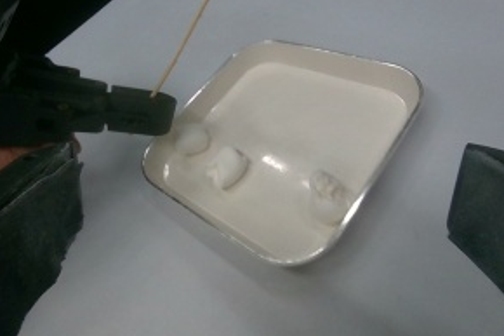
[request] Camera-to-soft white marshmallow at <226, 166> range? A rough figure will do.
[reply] 242 millimeters
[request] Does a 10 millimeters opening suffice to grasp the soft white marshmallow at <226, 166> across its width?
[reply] no
